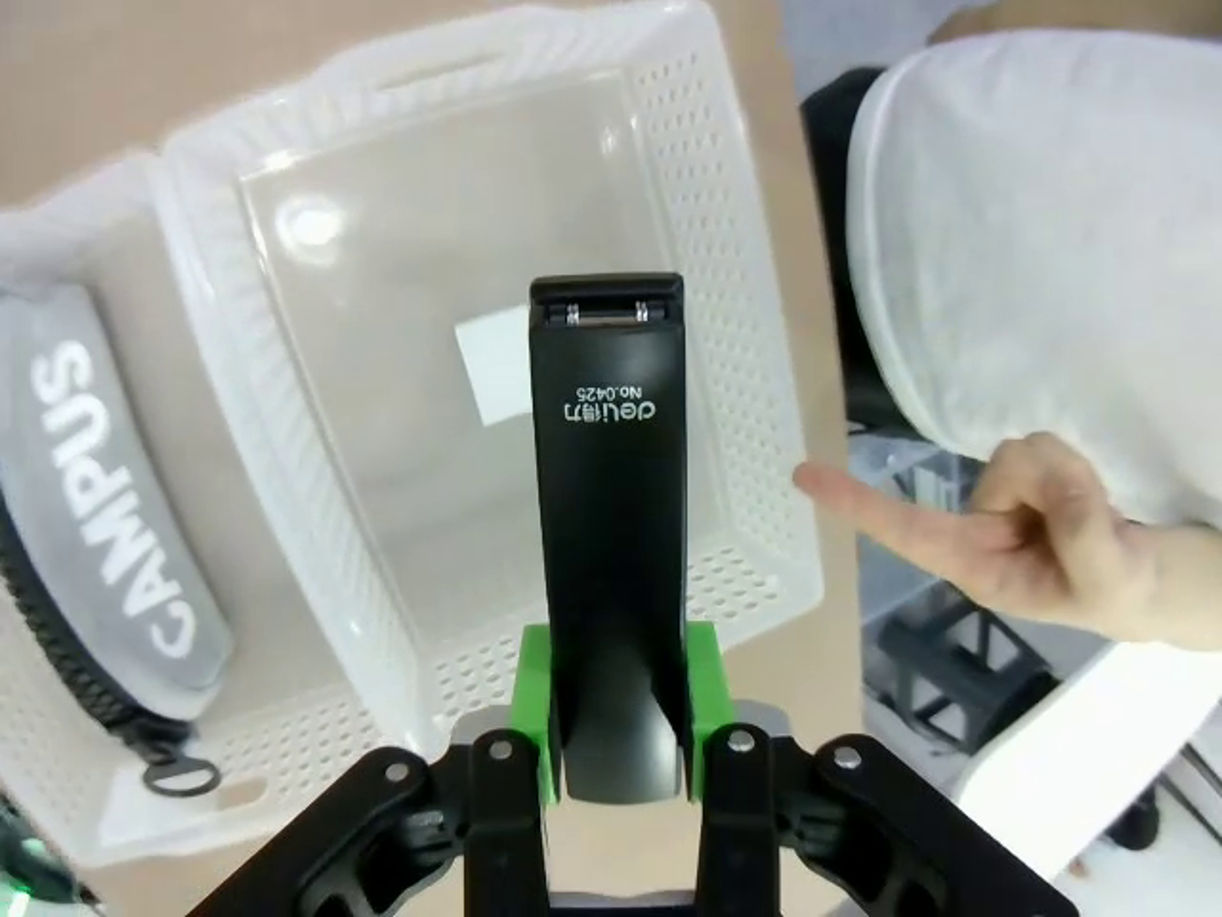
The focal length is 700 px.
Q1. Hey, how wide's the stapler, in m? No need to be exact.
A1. 0.03

